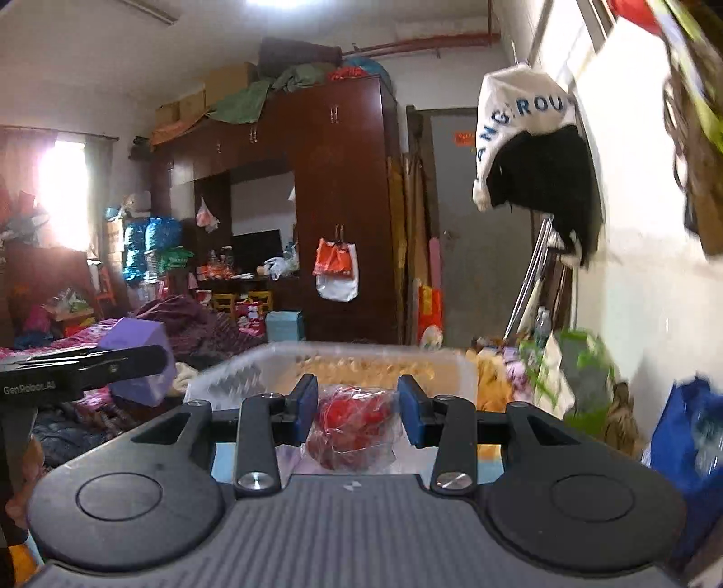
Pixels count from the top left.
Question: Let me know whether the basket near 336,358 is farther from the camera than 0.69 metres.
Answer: nope

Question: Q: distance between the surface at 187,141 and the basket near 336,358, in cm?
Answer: 342.6 centimetres

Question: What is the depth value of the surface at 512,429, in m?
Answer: 0.077 metres

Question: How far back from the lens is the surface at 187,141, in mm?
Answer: 2851 millimetres

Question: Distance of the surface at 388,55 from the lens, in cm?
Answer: 256.4 centimetres

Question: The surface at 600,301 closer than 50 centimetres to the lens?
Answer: nope

